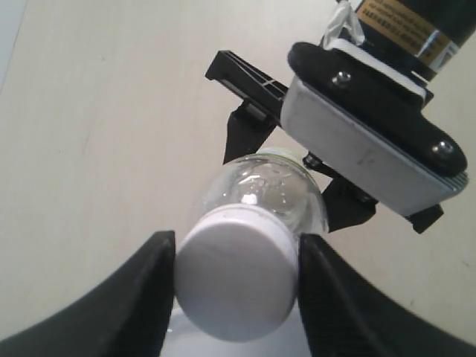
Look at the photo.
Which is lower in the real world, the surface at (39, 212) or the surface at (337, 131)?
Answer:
the surface at (39, 212)
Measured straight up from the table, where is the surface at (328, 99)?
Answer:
about 20cm
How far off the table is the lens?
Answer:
about 33cm
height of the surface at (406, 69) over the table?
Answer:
about 16cm
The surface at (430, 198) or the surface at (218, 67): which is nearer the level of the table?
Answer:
the surface at (218, 67)
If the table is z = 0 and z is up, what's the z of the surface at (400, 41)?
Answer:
about 17cm
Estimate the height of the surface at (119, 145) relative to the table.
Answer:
about 0cm
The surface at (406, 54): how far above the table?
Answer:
about 17cm
